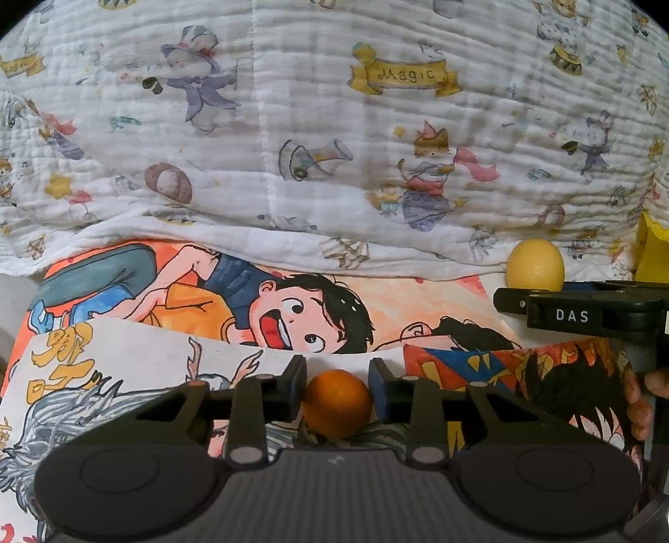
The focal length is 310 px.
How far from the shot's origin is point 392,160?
0.187m

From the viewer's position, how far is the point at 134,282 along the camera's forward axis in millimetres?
183

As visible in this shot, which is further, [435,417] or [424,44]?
[424,44]

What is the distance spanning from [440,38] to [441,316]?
0.191 metres

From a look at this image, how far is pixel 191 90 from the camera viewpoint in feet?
0.481

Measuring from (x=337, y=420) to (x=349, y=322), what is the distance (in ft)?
0.265

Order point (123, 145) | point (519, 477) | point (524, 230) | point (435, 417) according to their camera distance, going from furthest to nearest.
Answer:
point (524, 230)
point (123, 145)
point (435, 417)
point (519, 477)

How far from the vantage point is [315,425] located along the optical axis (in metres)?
0.136

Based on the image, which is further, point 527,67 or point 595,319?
point 527,67

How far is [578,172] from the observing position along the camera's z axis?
194mm

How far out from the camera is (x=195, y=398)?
84 mm

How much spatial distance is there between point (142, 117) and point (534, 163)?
0.289 meters

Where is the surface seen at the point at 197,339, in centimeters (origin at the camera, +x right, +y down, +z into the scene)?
(-8.3, 3.0, 17.0)

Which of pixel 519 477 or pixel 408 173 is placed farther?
pixel 408 173

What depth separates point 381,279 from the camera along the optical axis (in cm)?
23.2

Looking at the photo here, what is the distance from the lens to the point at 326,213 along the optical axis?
206mm

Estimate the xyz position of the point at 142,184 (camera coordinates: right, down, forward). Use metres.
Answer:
(-0.144, -0.078, 0.186)

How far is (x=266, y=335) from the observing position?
0.184 metres

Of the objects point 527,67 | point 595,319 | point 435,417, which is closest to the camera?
point 435,417

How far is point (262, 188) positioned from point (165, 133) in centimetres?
8.0

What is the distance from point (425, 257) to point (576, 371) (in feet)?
0.501

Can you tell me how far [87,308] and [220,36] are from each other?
0.194 metres

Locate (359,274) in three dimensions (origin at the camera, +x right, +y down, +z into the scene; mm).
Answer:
(16, -12, 225)
